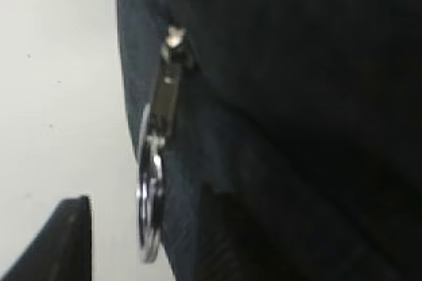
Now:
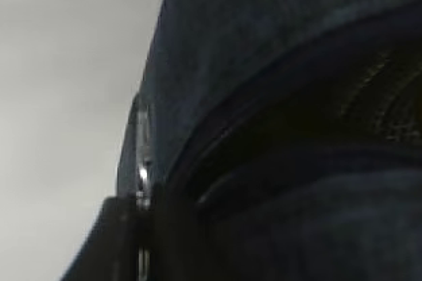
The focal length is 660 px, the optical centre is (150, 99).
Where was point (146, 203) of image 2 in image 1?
on the gripper
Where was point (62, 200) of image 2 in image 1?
[61, 104]
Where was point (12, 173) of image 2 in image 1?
out of view
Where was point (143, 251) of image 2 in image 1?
on the gripper
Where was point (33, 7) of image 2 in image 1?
out of view
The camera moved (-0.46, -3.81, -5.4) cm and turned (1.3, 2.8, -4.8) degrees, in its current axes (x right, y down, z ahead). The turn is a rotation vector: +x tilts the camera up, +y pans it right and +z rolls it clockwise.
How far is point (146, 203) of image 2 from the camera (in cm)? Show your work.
Same point in image 1: it moves with the camera, so can't triangulate
Estimated depth ≈ 11.2 cm
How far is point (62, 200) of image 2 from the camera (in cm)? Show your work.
Same point in image 1: (61, 104)
Lens distortion: small
With the camera's turn undone = (61, 104) rotated by (-1.3, -2.8, 4.8) degrees = (27, 110)
Shift in y = 110 − 200 = -90 px
Pixels from centre = 110 − 99 = 11 px
Depth = (focal length × move down − pixels from centre × move ahead) ÷ shift = (660 × (-3.81) − 11 × (-5.4)) ÷ (-90) = (-2514.6 − (-59.4)) ÷ (-90) = -2455.2 ÷ (-90) = 27.3 cm
